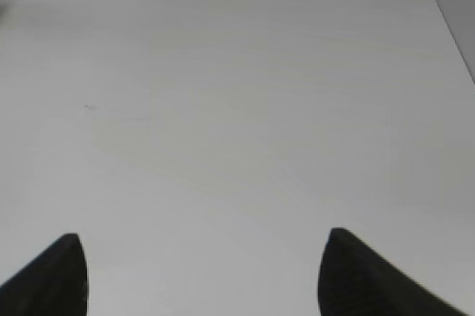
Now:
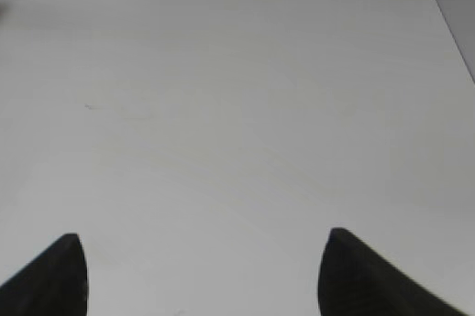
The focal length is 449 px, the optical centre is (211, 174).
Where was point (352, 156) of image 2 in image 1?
[352, 156]
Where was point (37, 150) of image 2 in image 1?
[36, 151]
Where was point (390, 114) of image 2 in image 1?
[389, 115]
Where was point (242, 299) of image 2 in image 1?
[242, 299]
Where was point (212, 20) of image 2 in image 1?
[211, 20]
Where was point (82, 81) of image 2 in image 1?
[81, 82]
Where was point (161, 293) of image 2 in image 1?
[161, 294]
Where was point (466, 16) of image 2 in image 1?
[466, 16]
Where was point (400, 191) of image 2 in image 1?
[400, 192]
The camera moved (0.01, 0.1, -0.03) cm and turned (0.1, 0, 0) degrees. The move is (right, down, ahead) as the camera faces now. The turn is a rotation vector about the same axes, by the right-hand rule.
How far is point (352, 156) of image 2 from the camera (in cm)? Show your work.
In image 1: (352, 156)
Lens distortion: small
Without the rotation = (352, 156) rotated by (-0.1, 0, 0) degrees = (352, 157)
Disparity in y = 157 - 156 = 1 px, too small to triangulate
Depth ≈ 41.2 cm
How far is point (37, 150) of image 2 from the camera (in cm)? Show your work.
In image 1: (36, 151)
Lens distortion: small
Without the rotation = (36, 151) rotated by (-0.1, 0, 0) degrees = (36, 152)
Disparity in y = 152 - 150 = 2 px, too small to triangulate
Depth ≈ 40.1 cm
